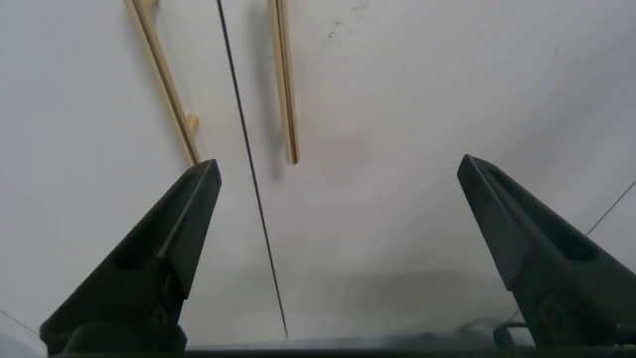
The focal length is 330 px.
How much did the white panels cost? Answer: Can't tell from the photo.
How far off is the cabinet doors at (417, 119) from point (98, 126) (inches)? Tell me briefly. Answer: They're about 9.3 inches apart.
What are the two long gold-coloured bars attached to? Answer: They are on the white panels, one on each side of a dark seam.
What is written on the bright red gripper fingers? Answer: The gripper fingers are black, not red, and no writing can be seen on them.
